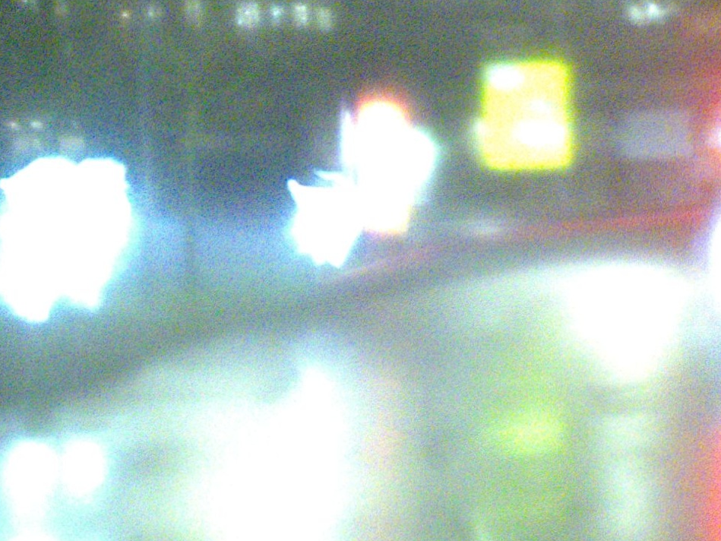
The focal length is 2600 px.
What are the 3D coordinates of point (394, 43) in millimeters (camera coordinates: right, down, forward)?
(1016, -6646, 76970)

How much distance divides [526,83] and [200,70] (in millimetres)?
29389

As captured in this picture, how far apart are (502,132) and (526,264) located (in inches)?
156

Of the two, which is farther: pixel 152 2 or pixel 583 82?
pixel 583 82

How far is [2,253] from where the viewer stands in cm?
2486

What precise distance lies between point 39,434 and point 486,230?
5239 cm

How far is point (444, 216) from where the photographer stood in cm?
7697

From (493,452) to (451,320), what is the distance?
13.3ft

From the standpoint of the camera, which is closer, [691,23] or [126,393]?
[126,393]

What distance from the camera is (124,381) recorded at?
24871 mm

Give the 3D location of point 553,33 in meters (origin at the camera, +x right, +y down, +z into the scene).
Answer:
(5.65, -6.91, 76.50)

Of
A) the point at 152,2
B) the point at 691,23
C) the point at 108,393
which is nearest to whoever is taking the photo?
the point at 108,393

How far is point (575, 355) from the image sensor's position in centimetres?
7671

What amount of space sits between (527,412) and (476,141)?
8089 mm

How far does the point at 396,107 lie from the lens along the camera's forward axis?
68.6 meters

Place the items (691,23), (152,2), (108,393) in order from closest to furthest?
(108,393), (152,2), (691,23)

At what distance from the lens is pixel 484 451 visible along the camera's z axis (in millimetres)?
77177

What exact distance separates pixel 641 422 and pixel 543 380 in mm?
3105

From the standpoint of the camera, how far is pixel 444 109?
77.1 metres

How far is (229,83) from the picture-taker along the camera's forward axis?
4894 cm

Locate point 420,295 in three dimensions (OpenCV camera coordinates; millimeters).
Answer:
(1780, 748, 77274)

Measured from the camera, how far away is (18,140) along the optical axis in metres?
24.8
